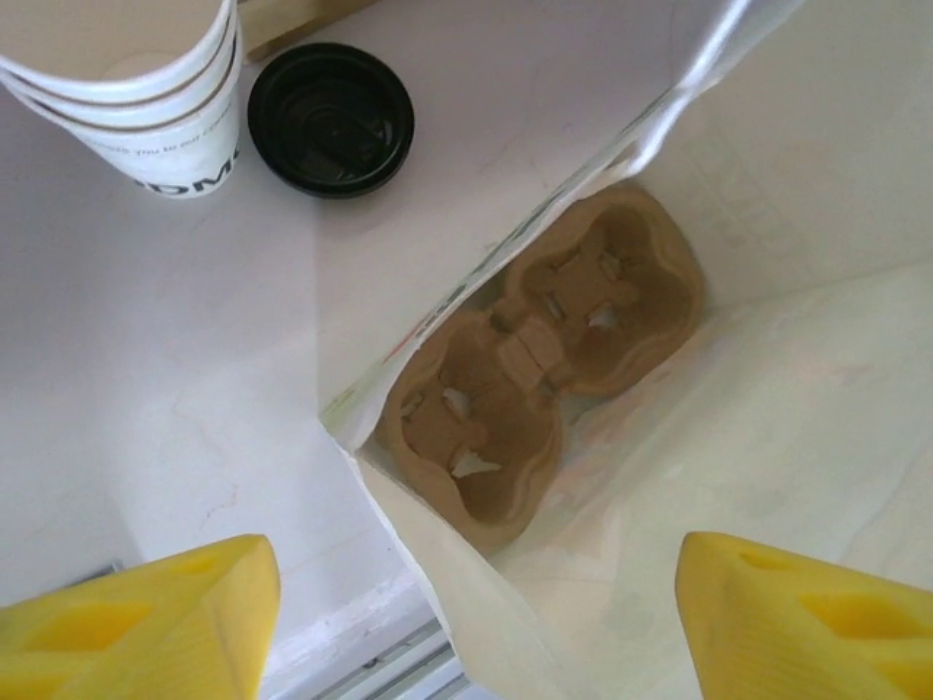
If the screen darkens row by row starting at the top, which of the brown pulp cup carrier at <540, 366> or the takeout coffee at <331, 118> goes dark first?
the takeout coffee
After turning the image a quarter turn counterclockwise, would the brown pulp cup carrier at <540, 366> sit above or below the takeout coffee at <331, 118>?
above
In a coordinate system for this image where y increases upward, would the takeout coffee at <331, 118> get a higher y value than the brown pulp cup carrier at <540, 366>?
yes
